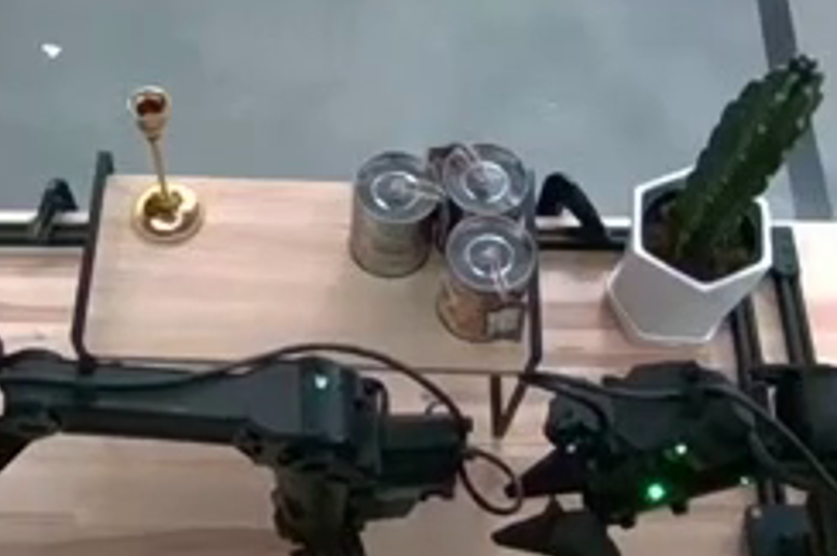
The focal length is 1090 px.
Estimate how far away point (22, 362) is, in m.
0.710
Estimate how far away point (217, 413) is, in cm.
72.2
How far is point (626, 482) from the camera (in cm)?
78.5
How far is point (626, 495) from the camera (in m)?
0.788
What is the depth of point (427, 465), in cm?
79.1
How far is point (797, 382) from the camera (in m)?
0.722
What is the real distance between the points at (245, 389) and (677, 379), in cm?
28.1
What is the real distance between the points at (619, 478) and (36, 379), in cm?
41.3
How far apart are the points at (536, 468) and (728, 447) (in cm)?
18.1
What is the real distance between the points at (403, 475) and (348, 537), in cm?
11.8
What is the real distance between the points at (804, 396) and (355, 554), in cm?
35.5
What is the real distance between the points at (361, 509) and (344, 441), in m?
0.141
